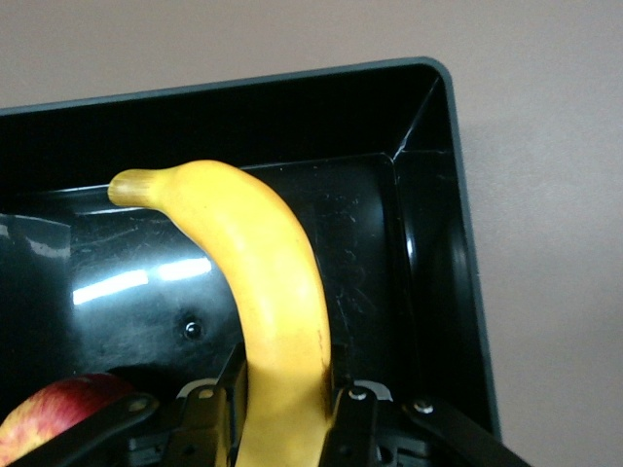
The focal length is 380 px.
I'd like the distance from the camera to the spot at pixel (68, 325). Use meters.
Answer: Roughly 0.262 m.
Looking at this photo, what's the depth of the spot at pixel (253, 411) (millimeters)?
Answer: I'd estimate 137 mm.
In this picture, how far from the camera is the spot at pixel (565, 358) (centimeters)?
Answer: That's 24.5 cm.
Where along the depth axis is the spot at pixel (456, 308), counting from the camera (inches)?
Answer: It's about 7.0 in away.
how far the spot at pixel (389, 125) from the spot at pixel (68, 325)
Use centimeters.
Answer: Close to 25.5 cm.
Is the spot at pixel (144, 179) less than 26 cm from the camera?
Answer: Yep.
